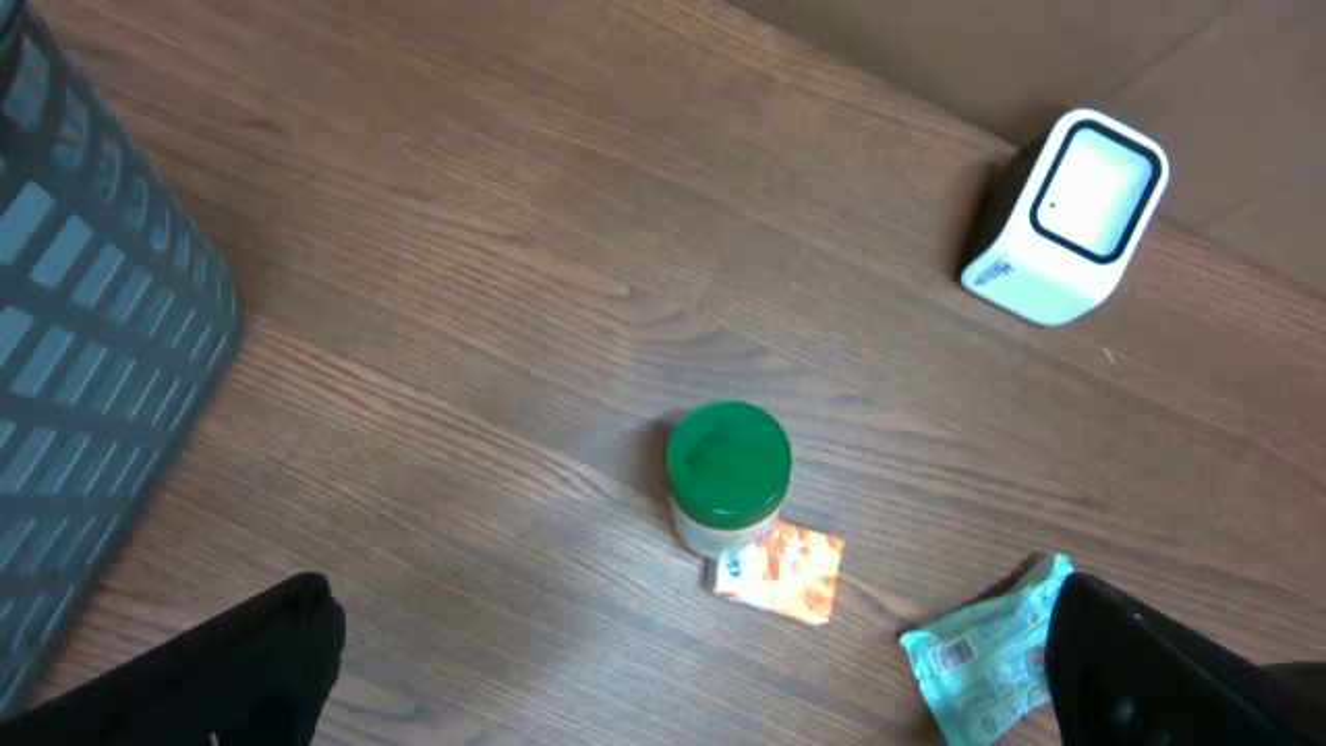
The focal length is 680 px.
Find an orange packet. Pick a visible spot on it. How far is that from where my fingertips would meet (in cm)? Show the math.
Where the fingertips would meet: at (658, 612), depth ≈ 9.5 cm
Orange packet: at (775, 572), depth ≈ 40.5 cm
Ahead = object depth - fingertip depth = 40.5 - 9.5 = 31.0 cm
Right of the fingertips ≈ 6.8 cm
Down from the fingertips ≈ 8.6 cm
Distance = sqrt(ahead^2 + right^2 + down^2) = sqrt(31.0^2 + 6.8^2 + 8.6^2) = 32.9 cm
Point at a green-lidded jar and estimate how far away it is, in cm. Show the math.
Pixel: (730, 448)
Edges: (729, 403), (729, 548)
Span in pixels = 548 - 403 = 145 px
Physical span ≈ 7.9 cm
Depth = focal length * physical span / span in pixels = 680 * 7.9 / 145 = 37.0 cm
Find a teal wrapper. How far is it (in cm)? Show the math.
Pixel: (978, 651)
Edges: (982, 602), (1037, 704)
Span in pixels = sqrt((1037 - 982)^2 + (704 - 602)^2) = 116 px
Physical span ≈ 7.1 cm
Depth = focal length * physical span / span in pixels = 680 * 7.1 / 116 = 41.6 cm
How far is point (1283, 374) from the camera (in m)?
0.54
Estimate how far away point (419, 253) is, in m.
0.44
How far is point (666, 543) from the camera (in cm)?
42.4
